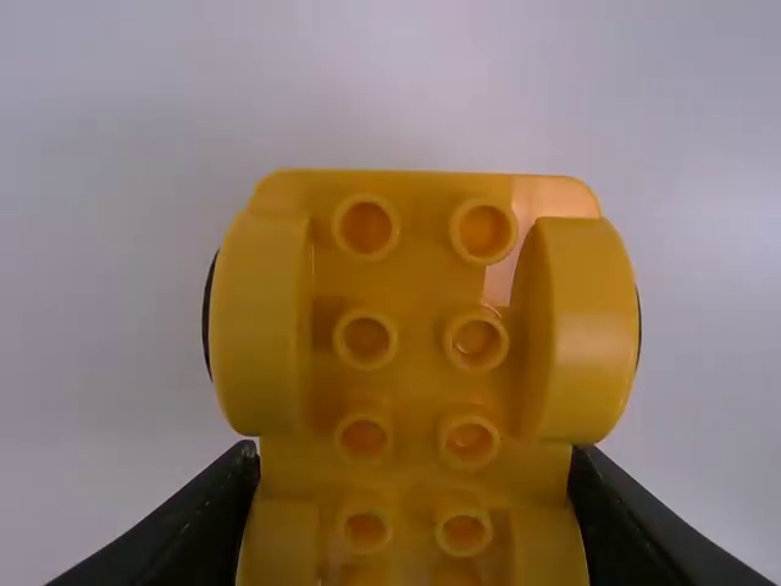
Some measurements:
For the fingertips to meet the yellow studded plastic block at [419, 393], what sideways, vertical and forward/back shift is required in centimeters?
Right: 0.2 centimeters, up: 2.7 centimeters, back: 1.0 centimeters.
